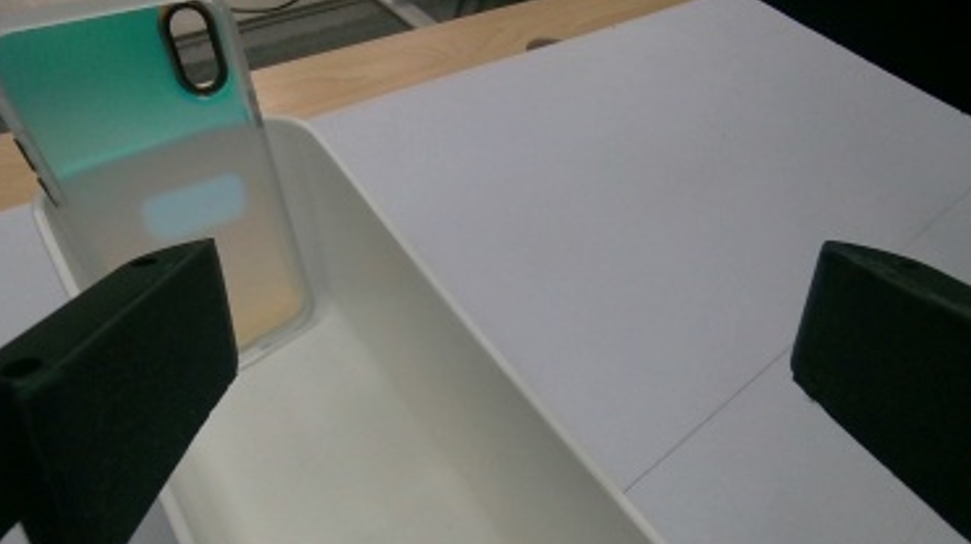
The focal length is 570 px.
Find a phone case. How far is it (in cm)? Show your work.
Pixel: (153, 163)
Edge pixels: (39, 211), (269, 148)
Span in the image = sqrt((269 - 39)^2 + (211 - 148)^2) = 238 px
True span ≈ 8.1 cm
Distance from the camera = focal length * true span / span in the image = 570 * 8.1 / 238 = 19.4 cm
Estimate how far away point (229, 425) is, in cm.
24.0
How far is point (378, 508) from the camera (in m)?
0.227
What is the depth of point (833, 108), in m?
0.476
